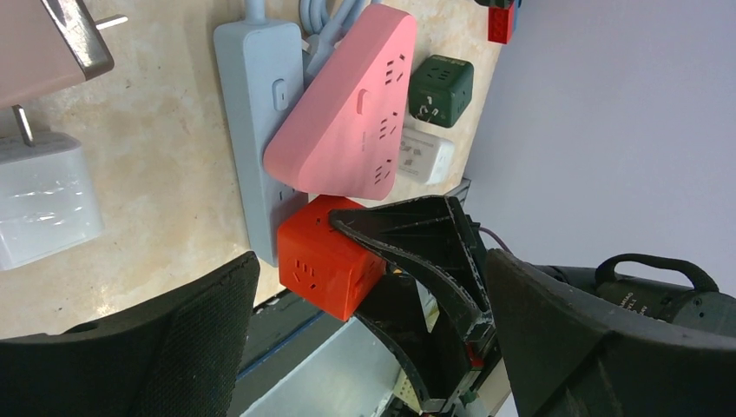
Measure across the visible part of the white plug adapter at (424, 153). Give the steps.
True size ≈ 5.6 cm
Endpoints: (417, 181), (430, 134)
Size in the image = sqrt((430 - 417)^2 + (181 - 134)^2) = 49 px
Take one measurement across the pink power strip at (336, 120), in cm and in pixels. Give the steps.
True size ≈ 10.7 cm
Endpoints: (326, 194), (349, 31)
Size in the image = sqrt((349 - 326)^2 + (194 - 31)^2) = 165 px
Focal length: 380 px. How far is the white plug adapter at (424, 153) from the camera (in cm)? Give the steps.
Depth = focal length * true size / size in the image = 380 * 5.6 / 49 = 43.4 cm
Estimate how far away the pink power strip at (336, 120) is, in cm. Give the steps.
Depth = focal length * true size / size in the image = 380 * 10.7 / 165 = 24.6 cm
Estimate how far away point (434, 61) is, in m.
0.428
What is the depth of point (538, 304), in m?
0.102
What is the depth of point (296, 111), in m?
0.230
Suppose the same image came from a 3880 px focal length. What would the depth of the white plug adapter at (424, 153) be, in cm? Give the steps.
Depth = focal length * true size / size in the image = 3880 * 5.6 / 49 = 443.4 cm
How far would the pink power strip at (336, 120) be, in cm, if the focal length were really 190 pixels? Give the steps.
Depth = focal length * true size / size in the image = 190 * 10.7 / 165 = 12.3 cm
